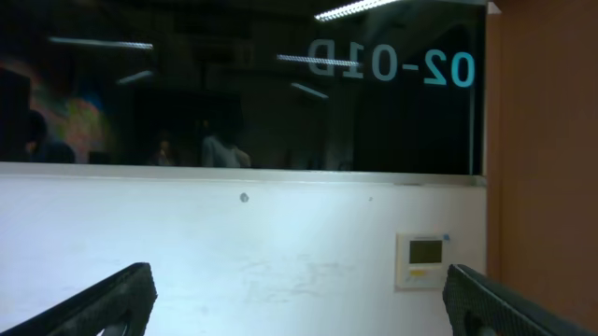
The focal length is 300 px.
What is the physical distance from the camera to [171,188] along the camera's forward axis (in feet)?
2.052

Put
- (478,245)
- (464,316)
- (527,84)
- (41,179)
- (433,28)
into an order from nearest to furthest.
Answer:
(464,316) < (41,179) < (527,84) < (478,245) < (433,28)

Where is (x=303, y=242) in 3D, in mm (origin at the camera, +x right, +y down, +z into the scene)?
(15, 164, 661)

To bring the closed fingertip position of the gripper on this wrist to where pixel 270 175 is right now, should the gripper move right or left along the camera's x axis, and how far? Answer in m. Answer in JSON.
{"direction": "left", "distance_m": 0.056}

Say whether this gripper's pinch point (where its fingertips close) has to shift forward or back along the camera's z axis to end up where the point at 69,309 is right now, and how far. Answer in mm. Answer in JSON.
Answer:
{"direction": "back", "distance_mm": 31}

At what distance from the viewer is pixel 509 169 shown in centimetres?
68.5

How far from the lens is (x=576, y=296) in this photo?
1.763ft

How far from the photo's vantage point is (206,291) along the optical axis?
0.627 meters

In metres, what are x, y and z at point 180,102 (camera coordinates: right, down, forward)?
(-0.275, -0.154, 0.721)

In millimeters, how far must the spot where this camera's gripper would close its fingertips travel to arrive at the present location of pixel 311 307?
627

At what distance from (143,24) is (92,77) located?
6.66 inches

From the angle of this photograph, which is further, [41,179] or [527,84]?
[527,84]

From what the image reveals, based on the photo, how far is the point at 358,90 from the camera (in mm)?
789

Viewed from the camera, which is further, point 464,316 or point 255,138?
point 255,138

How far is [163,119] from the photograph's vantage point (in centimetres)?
71.3

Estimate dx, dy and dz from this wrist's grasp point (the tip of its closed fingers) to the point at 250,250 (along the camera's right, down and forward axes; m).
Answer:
(-0.096, 0.143, 0.549)

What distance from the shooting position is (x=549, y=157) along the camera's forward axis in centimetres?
59.8

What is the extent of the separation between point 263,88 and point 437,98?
1.548 ft

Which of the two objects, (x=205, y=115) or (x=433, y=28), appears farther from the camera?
(x=433, y=28)

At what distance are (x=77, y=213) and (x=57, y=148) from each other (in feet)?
0.600

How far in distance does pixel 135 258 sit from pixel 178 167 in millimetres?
216

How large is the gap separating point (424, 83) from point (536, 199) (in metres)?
0.384

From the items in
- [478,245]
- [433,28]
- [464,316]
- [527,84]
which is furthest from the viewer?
[433,28]

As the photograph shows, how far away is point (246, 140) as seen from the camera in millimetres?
740

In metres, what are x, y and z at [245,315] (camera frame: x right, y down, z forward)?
(-0.108, 0.315, 0.637)

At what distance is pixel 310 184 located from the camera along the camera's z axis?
26.28 inches

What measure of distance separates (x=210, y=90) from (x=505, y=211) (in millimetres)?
745
